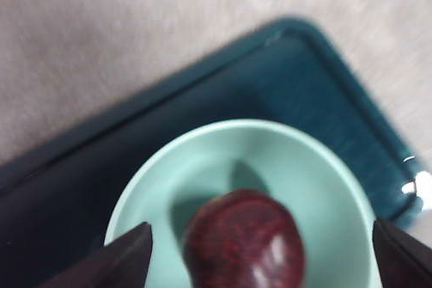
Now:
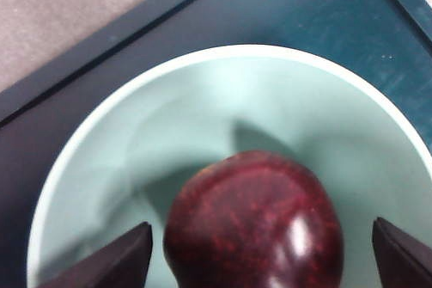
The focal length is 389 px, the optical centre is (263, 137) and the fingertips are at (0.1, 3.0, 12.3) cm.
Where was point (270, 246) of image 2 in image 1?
[260, 251]
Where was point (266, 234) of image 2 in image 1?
[257, 243]
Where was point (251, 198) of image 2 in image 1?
[249, 219]
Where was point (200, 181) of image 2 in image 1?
[215, 206]
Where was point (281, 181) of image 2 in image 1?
[269, 210]
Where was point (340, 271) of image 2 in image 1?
[304, 272]
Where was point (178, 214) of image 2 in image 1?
[198, 228]
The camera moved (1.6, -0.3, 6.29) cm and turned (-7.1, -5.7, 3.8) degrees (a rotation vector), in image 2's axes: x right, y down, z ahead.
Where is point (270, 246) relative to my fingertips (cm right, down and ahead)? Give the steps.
In image 1: (260, 251)
Lens distortion: small
Without the rotation = (260, 251) rotated by (7.1, 5.7, -3.8) degrees = (304, 199)
Shift in y = 199 − 246 = -47 px
Pixels from centre = 199 − 137 = 62 px
Depth = (focal length × move down − pixels from centre × move ahead) ÷ shift = (389 × (-0.3) − 62 × 6.29) ÷ (-47) = (-116.7 − 389.98) ÷ (-47) = -506.68 ÷ (-47) = 10.8 cm
Right of the camera = (x − centre x) × depth ÷ focal length = (270 − 263) × 10.8 ÷ 389 = 0.2 cm
Down from the camera = (y − centre y) × depth ÷ focal length = (246 − 137) × 10.8 ÷ 389 = 3.0 cm
From the fingertips = (right, down, depth) − fingertips = (0.2, 3.0, 10.8) − (0.1, 3.0, 12.3) = (0.1, 0.0, -1.5) cm
If I closed now, would that point be between the fingertips? yes
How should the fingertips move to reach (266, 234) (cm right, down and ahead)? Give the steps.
In image 1: (257, 243)
Lens distortion: small
Without the rotation = (257, 243) rotated by (7.1, 5.7, -3.8) degrees = (301, 192)
Shift in y = 192 − 234 = -42 px
Pixels from centre = 192 − 137 = 55 px
Depth = (focal length × move down − pixels from centre × move ahead) ÷ shift = (389 × (-0.3) − 55 × 6.29) ÷ (-42) = (-116.7 − 345.95) ÷ (-42) = -462.65 ÷ (-42) = 11.0 cm
Right of the camera = (x − centre x) × depth ÷ focal length = (266 − 263) × 11.0 ÷ 389 = 0.1 cm
Down from the camera = (y − centre y) × depth ÷ focal length = (234 − 137) × 11.0 ÷ 389 = 2.7 cm
From the fingertips = (right, down, depth) − fingertips = (0.1, 2.7, 11.0) − (0.1, 3.0, 12.3) = (0.0, -0.3, -1.3) cm
If I closed now, would that point be between the fingertips? yes
